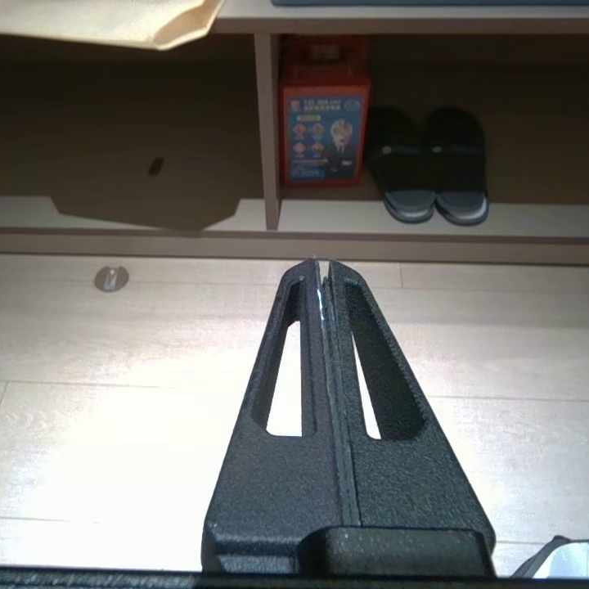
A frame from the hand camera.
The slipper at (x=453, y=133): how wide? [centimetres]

9.4 centimetres

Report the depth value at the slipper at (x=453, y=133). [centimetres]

94.7 centimetres

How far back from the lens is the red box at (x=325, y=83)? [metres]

0.791 metres

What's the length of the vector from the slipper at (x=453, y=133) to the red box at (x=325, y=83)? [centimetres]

29.1 centimetres

